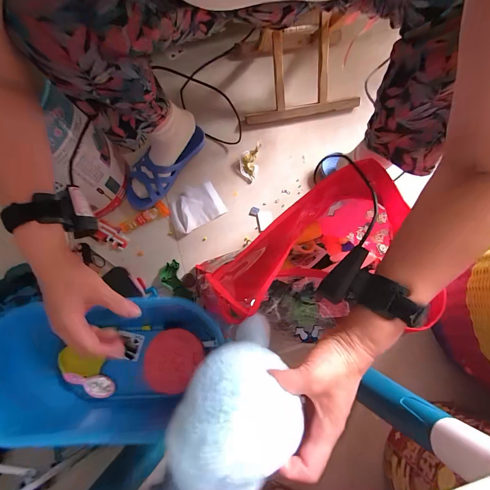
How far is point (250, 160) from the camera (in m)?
0.683
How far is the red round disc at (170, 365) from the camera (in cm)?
55.5
